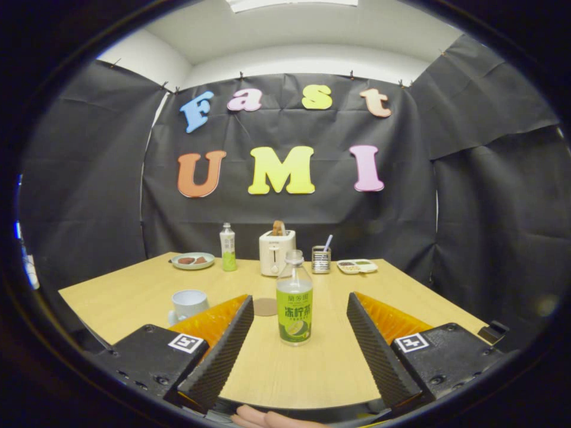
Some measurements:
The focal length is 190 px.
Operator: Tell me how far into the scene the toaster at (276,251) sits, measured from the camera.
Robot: approximately 64.0 cm
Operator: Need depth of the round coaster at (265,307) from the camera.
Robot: approximately 42.6 cm
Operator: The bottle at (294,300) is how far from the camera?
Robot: approximately 26.1 cm
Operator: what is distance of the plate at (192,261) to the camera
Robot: approximately 74.3 cm
